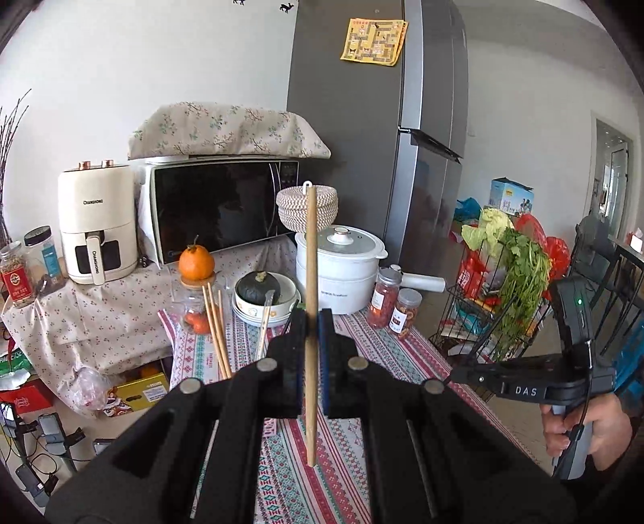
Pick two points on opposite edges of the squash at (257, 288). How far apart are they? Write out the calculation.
True size ≈ 10.5 cm
Edges: (235, 288), (279, 288)
Size in the image = 279 - 235 = 44 px
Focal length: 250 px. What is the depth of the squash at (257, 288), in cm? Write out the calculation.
Distance from the camera = focal length * true size / size in the image = 250 * 10.5 / 44 = 59.7 cm
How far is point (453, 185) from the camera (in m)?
1.143
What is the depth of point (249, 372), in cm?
7.1
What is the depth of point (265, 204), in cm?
72.4
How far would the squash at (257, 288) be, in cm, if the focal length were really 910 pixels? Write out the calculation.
Distance from the camera = focal length * true size / size in the image = 910 * 10.5 / 44 = 217.2 cm
